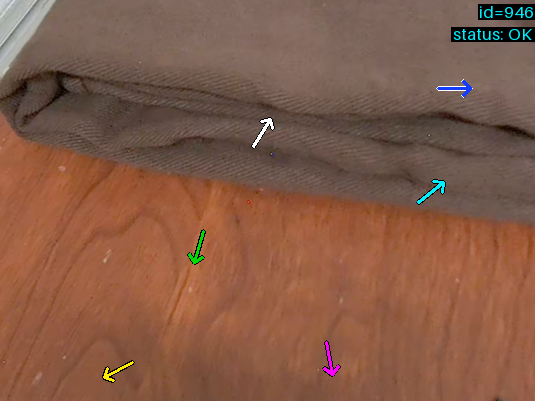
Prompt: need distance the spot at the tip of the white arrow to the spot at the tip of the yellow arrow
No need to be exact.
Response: 0.10 meters.

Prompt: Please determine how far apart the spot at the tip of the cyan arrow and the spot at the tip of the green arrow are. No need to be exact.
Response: 0.09 meters.

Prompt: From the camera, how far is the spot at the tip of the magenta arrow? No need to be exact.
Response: 0.16 meters.

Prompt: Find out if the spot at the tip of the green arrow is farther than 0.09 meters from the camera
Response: Yes.

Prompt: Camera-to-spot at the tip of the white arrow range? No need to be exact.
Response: 0.18 meters.

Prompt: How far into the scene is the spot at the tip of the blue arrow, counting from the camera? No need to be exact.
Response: 0.17 meters.

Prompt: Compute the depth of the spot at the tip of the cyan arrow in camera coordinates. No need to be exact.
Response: 0.18 meters.

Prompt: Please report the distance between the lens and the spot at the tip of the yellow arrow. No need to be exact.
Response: 0.17 meters.

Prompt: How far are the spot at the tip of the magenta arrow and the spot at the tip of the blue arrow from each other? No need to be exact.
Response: 0.10 meters.

